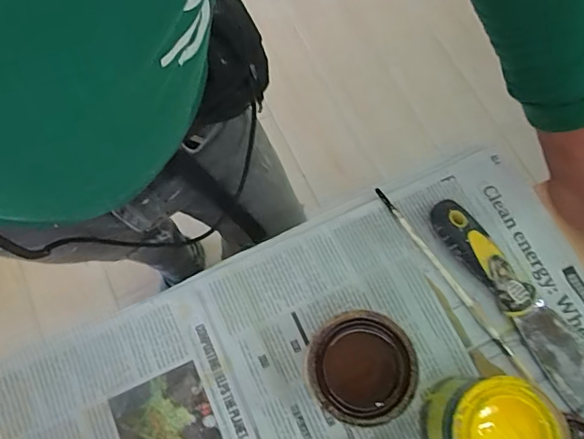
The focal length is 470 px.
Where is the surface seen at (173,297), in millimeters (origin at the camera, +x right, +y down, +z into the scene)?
(-99, 65, 386)

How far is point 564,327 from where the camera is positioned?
37.6 cm

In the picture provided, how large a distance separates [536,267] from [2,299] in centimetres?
123.4

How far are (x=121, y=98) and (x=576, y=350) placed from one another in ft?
1.246

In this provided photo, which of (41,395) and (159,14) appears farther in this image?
(41,395)

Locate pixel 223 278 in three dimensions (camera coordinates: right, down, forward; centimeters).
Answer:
(-5.8, 5.0, 39.2)

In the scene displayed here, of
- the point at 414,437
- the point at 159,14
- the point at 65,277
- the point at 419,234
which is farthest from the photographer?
the point at 65,277

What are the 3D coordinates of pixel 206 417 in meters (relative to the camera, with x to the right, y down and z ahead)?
(-0.066, 0.153, 0.360)

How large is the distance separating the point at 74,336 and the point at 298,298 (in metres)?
0.186

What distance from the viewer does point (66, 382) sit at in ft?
1.206

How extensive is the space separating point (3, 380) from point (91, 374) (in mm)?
67

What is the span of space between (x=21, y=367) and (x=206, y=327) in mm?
148

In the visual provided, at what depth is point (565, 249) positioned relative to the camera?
1.305 feet

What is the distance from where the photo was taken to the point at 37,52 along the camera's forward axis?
0.216 m

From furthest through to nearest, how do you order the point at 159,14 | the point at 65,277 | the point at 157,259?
the point at 65,277 > the point at 157,259 > the point at 159,14

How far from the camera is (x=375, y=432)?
358mm

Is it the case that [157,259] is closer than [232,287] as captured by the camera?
No

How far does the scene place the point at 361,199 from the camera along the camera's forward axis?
1.397ft

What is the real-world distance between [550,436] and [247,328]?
22.1 cm

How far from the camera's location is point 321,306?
38.8 cm

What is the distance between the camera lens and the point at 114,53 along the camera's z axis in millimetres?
230

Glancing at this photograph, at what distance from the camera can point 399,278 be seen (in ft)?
1.289

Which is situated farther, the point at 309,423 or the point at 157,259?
the point at 157,259
